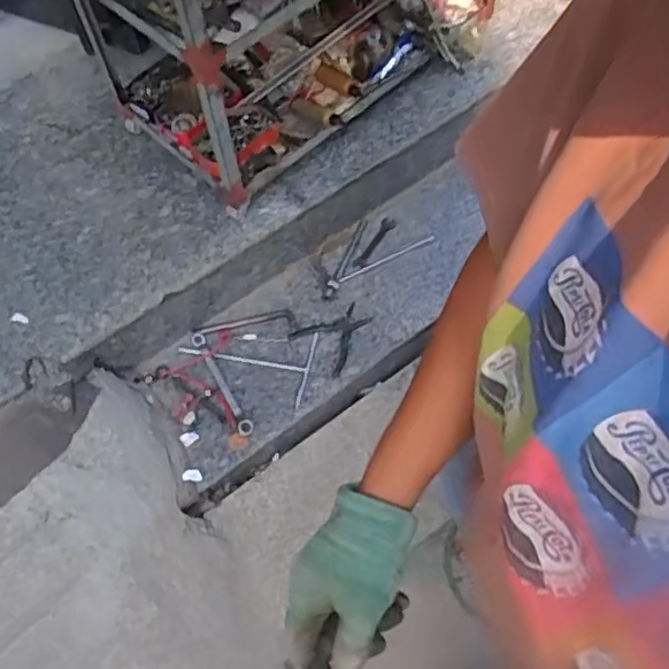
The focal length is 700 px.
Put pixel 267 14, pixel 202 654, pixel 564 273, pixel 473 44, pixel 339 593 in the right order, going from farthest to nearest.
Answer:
pixel 473 44, pixel 202 654, pixel 267 14, pixel 339 593, pixel 564 273

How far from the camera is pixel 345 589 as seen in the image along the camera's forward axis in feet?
1.534

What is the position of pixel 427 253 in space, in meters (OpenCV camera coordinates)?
(0.203, -0.178, 1.529)

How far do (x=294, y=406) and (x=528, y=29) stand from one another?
37.37 inches

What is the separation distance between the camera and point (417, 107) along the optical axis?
1450 millimetres

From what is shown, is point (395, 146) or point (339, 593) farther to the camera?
point (395, 146)

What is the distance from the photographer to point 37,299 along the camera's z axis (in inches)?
52.68

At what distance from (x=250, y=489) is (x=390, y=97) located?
32.88 inches

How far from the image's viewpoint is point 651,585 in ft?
0.928

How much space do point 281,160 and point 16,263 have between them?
561 mm

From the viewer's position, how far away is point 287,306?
148.2 centimetres

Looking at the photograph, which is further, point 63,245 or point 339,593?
point 63,245

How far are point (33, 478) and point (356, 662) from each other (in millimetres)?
949

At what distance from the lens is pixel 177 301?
1.378 metres

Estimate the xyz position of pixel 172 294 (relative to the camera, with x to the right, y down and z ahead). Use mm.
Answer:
(-312, -77, 1347)

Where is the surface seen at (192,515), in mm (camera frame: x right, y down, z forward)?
(-267, 340, 1311)

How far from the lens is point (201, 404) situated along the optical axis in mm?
1396

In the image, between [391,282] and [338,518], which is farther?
[391,282]

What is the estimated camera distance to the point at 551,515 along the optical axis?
1.126ft

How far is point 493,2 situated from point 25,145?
1.044 m

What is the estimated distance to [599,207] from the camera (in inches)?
11.85

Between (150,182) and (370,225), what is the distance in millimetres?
478

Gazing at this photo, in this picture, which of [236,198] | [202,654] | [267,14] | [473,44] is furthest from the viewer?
[473,44]
